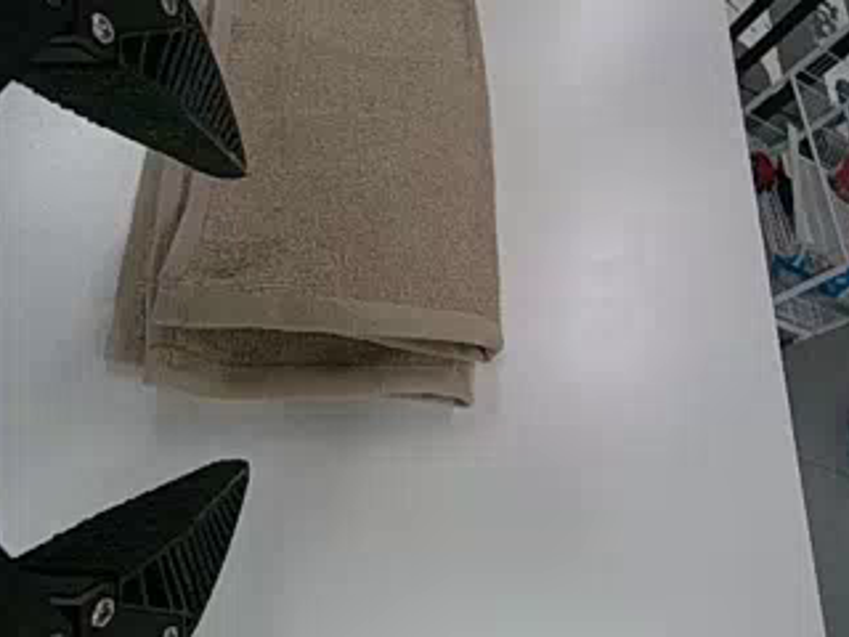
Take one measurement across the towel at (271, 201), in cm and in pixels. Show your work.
Physical size ≈ 18.0 cm
Opposite edges: (136, 201), (492, 201)
Size in the image = 492 - 136 = 356 px
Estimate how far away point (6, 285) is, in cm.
23.4
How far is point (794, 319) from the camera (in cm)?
169.1
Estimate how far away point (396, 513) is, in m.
0.27
